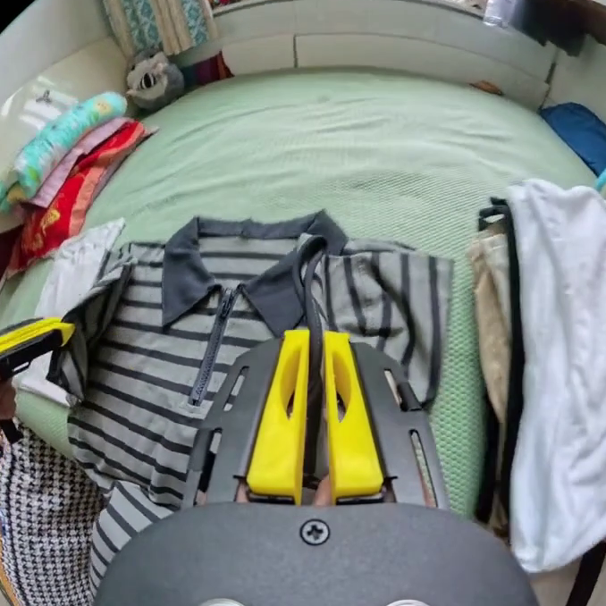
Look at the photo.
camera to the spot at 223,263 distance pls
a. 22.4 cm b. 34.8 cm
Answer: b
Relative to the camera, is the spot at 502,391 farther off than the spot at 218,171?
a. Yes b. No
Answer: b
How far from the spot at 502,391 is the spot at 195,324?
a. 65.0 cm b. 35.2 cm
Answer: b
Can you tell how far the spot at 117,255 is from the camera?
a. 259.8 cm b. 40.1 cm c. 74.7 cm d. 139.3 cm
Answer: b
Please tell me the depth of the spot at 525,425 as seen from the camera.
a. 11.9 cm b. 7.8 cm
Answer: a
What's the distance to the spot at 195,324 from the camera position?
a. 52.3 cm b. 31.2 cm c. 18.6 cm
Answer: b
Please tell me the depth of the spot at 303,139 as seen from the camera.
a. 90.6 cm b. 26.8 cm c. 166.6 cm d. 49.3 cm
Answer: d
